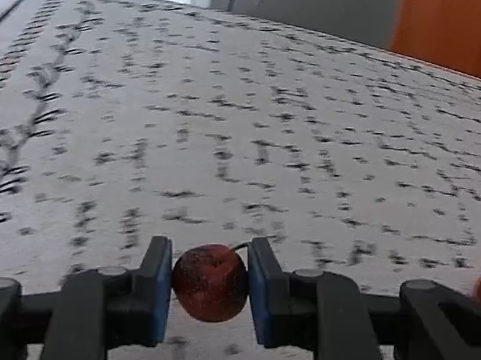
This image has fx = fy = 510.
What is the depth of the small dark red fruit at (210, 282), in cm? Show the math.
Real size ≈ 2.1 cm
Edge pixels: (210, 244), (210, 323)
Size in the image = 323 − 244 = 79 px
Distance = focal length × real size / size in the image = 510 × 2.1 / 79 = 13.6 cm
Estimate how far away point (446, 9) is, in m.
0.71
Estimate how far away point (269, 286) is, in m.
0.10
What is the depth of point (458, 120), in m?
0.41
